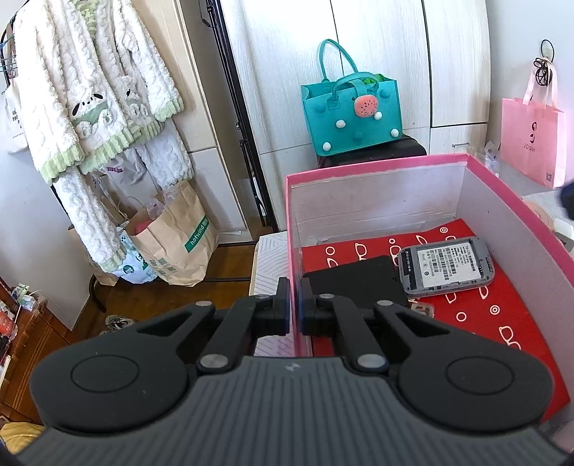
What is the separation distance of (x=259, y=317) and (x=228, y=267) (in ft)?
3.905

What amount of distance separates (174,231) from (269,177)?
0.432 metres

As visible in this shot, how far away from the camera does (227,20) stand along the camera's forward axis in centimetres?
69.1

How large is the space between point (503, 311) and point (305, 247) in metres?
0.221

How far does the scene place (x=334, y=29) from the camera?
73.9 cm

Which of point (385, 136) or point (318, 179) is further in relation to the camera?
point (385, 136)

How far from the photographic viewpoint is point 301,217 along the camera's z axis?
0.286m

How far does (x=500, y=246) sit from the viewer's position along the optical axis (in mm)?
211

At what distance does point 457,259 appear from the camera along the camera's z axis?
0.762ft

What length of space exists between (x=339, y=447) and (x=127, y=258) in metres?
1.168

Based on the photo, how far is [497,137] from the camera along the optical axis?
0.930 meters

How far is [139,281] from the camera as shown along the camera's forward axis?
104.2 cm

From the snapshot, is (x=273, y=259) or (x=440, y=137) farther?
(x=440, y=137)

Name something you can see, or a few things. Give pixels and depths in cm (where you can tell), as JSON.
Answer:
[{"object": "pink box", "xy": [377, 169], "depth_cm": 25.8}, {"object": "label", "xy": [445, 267], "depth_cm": 23.4}, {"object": "paper bag", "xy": [172, 237], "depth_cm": 92.1}, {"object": "pink bag", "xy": [533, 138]}, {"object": "black flat case", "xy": [353, 278], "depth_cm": 24.8}, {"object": "teal bag", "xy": [350, 108], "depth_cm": 73.4}]

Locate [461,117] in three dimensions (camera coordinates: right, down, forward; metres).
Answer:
(0.755, -0.463, 0.952)

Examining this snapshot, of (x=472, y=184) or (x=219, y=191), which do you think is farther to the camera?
(x=219, y=191)

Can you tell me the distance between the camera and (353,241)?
0.976 ft

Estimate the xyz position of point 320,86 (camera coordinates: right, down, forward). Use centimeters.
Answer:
(9.9, -45.0, 81.4)
